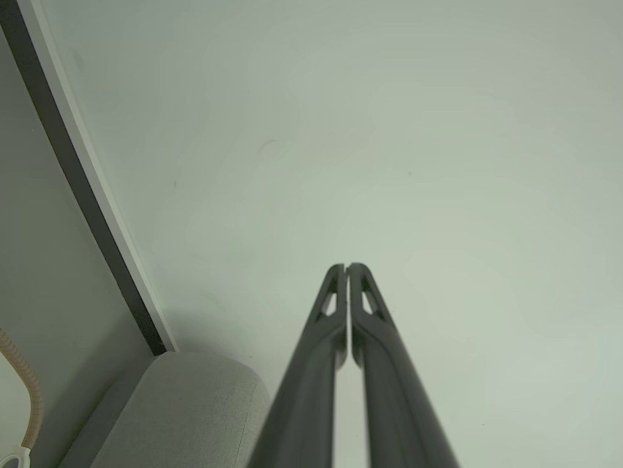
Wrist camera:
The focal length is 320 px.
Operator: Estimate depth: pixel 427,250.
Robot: Depth: 0.594 m.
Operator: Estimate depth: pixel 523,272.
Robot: Depth: 0.591 m.
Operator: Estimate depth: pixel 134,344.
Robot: Depth: 0.757 m.
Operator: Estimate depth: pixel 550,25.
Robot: Depth: 0.371 m.
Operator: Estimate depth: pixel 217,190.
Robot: Depth: 0.565 m.
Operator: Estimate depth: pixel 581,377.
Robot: Depth: 0.747 m.
